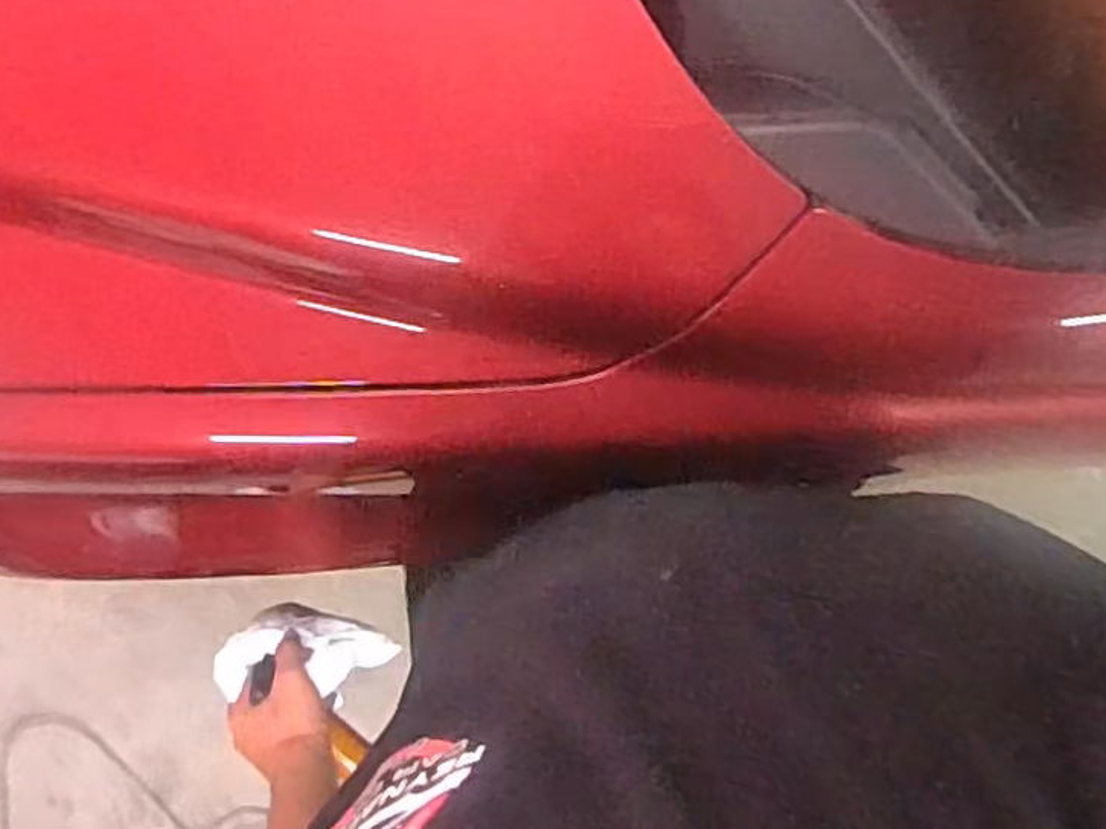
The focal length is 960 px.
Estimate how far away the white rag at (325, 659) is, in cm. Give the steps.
Edge pixels: (216, 654), (400, 654)
True span ≈ 15.5 cm
Apparent span = 400 - 216 = 184 px
Depth = focal length × true span / apparent span = 960 × 15.5 / 184 = 80.9 cm
